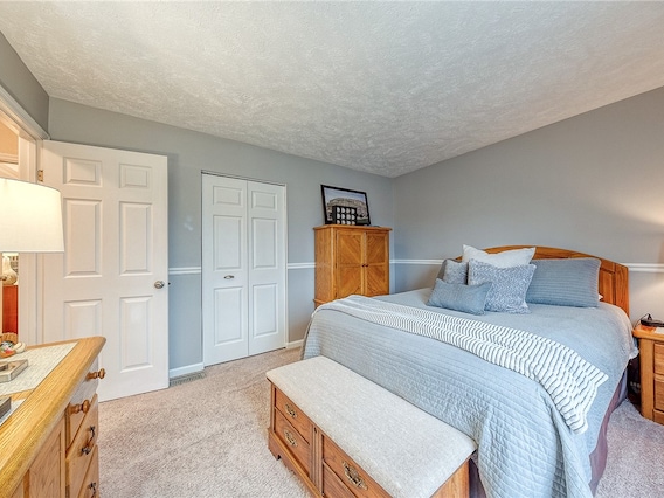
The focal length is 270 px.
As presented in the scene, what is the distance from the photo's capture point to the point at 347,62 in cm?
170

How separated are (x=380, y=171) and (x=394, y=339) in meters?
2.99

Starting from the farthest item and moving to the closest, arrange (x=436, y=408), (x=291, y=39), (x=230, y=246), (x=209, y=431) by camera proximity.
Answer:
(x=230, y=246) > (x=209, y=431) > (x=291, y=39) > (x=436, y=408)

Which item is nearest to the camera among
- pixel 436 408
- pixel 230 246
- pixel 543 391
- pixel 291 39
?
pixel 543 391

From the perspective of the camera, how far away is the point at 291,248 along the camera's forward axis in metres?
3.39

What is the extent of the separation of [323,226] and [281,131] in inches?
46.1

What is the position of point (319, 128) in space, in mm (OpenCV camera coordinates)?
(-105, -1153, 2619)

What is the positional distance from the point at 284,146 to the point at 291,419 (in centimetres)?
264

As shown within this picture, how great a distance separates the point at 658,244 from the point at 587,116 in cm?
120

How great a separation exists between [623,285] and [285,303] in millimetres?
3189

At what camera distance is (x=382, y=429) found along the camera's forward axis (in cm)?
109

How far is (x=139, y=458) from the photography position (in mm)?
1635

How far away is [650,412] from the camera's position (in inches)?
68.7

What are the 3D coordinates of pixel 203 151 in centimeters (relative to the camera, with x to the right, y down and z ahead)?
(-127, -98, 282)

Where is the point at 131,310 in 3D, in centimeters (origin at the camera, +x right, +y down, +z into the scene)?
(-165, 51, 236)

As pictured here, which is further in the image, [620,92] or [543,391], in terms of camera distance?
[620,92]

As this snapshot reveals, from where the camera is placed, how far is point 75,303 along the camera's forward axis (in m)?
2.20

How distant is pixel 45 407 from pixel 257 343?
2557mm

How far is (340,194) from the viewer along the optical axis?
3.75 meters

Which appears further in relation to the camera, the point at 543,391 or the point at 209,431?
the point at 209,431

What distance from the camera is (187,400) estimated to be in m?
2.24

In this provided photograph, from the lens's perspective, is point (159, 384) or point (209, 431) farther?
point (159, 384)

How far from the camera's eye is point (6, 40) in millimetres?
1634
